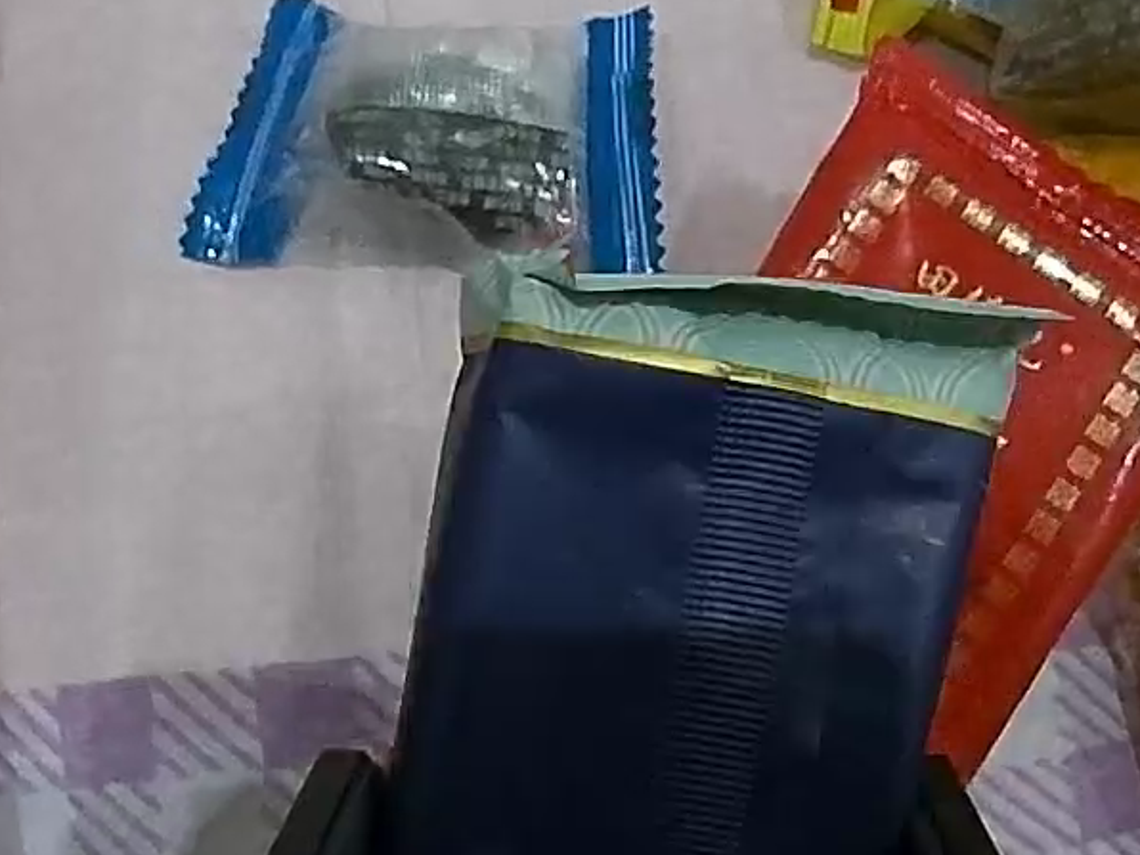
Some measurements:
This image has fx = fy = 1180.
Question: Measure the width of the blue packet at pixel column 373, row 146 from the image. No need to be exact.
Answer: Width-wise, the blue packet at pixel column 373, row 146 comes in at 3 centimeters.

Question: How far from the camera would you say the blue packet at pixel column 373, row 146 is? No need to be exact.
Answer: The z-distance from the camera to the blue packet at pixel column 373, row 146 is 14 centimeters.

